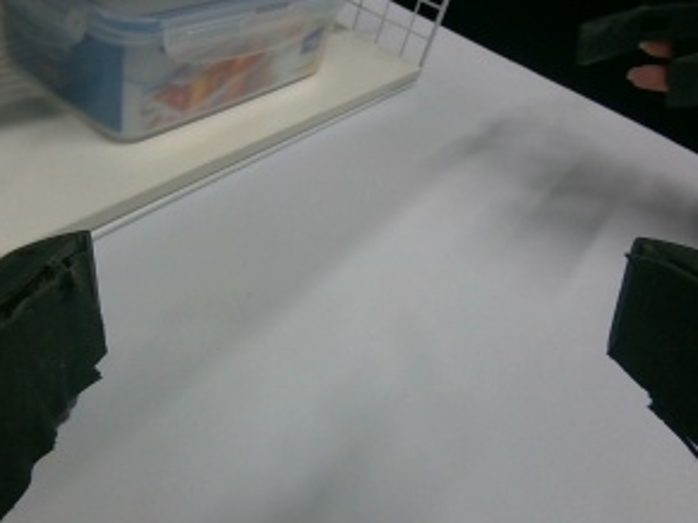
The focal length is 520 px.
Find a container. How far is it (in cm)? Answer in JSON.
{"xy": [157, 32], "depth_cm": 23.2}
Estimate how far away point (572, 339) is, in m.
0.26
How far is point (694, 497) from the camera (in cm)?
20.8
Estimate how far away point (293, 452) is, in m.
0.18
